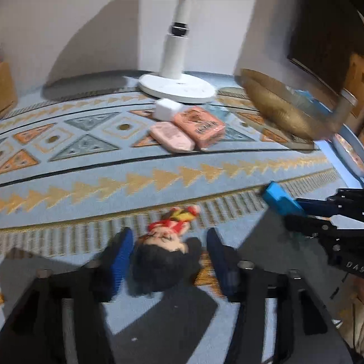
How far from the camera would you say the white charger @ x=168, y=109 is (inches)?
8.4
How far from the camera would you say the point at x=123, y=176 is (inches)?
6.3
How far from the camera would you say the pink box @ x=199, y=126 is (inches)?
7.8
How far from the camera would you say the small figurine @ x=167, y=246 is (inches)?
3.9
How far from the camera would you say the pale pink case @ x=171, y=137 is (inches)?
7.6
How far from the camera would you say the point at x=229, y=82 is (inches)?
17.0
